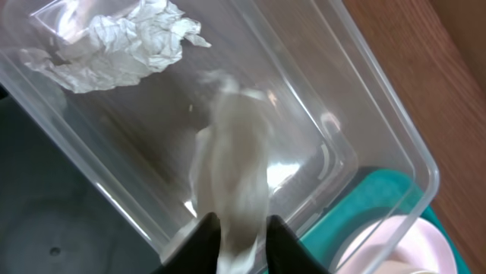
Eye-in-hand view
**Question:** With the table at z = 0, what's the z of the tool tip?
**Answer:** Around 15.2 cm

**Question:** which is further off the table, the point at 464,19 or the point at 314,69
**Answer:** The point at 464,19

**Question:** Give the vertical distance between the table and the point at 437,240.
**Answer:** Around 1.9 cm

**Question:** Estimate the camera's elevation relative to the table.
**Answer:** Around 24.3 cm

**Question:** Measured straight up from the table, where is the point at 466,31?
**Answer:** Around 2.5 cm

